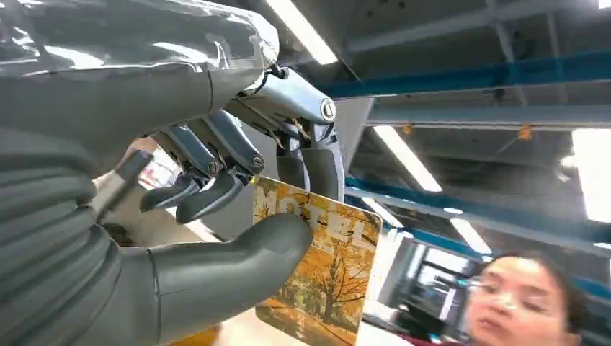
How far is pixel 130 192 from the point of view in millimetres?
1105

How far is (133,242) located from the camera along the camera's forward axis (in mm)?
1121

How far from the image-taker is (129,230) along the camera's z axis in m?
1.136

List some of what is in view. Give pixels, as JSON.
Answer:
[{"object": "card", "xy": [327, 270]}]
